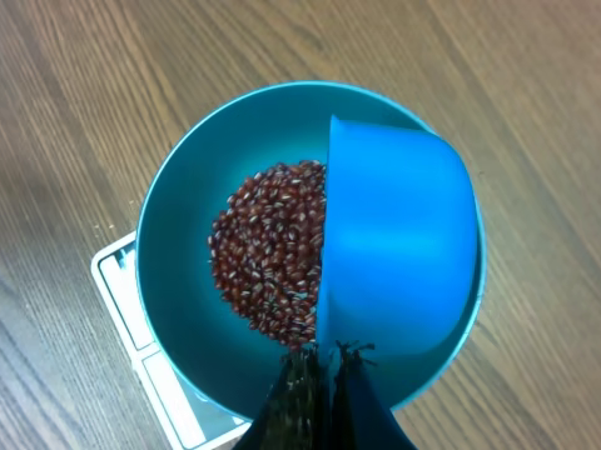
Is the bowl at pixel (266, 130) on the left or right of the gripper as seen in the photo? left
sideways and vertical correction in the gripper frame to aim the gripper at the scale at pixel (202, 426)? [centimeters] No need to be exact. left by 9 cm; down by 16 cm
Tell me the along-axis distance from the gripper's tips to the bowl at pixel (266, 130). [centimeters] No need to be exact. 16 cm
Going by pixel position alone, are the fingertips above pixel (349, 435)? yes
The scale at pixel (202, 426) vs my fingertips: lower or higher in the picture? lower
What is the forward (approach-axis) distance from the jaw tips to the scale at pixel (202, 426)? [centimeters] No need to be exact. 11 cm
